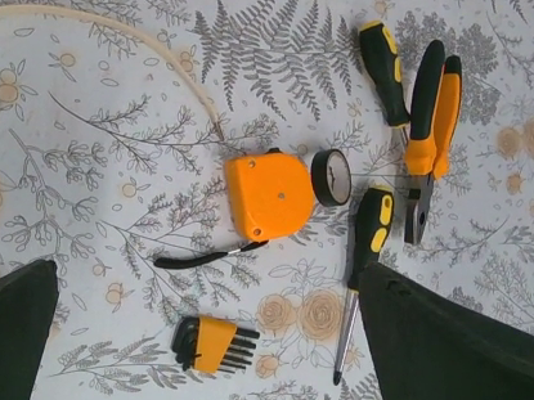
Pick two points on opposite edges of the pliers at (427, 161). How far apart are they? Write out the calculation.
Actual span ≈ 15.7 cm
Edges: (417, 243), (443, 45)
Span in pixels = √((443 − 417)² + (243 − 45)²) = 200 px
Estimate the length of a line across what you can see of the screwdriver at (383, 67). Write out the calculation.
Actual span ≈ 9.7 cm
Edges: (369, 22), (407, 137)
Span in pixels = √((407 − 369)² + (137 − 22)²) = 121 px
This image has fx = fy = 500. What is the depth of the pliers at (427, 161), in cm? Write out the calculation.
Depth = focal length × actual span ÷ span in pixels = 500 × 15.7 ÷ 200 = 39.2 cm
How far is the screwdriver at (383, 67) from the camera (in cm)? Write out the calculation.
Depth = focal length × actual span ÷ span in pixels = 500 × 9.7 ÷ 121 = 40.1 cm
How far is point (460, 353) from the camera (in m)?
0.088
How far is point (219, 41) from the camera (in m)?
0.349
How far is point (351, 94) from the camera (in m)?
0.392
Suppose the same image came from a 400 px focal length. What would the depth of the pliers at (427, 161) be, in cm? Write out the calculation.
Depth = focal length × actual span ÷ span in pixels = 400 × 15.7 ÷ 200 = 31.4 cm
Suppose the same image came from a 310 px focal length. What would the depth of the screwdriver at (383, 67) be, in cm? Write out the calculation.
Depth = focal length × actual span ÷ span in pixels = 310 × 9.7 ÷ 121 = 24.9 cm
